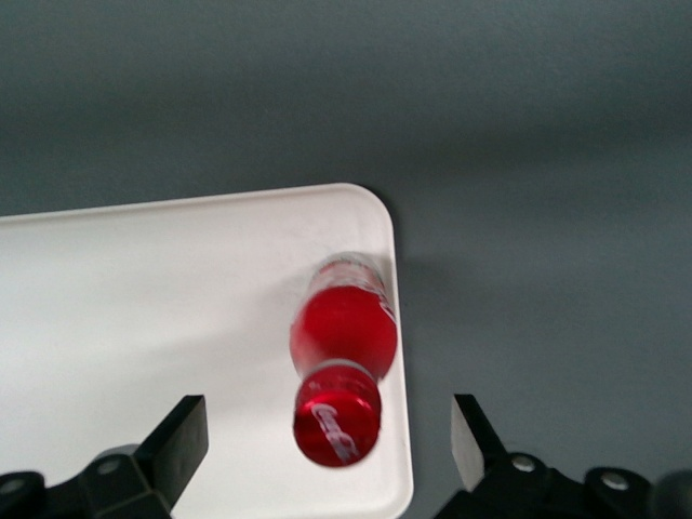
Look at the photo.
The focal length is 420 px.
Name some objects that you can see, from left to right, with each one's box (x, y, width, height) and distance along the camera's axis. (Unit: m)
white plastic tray: [0, 184, 413, 335]; 0.302 m
red soda bottle: [290, 252, 108, 215]; 0.172 m

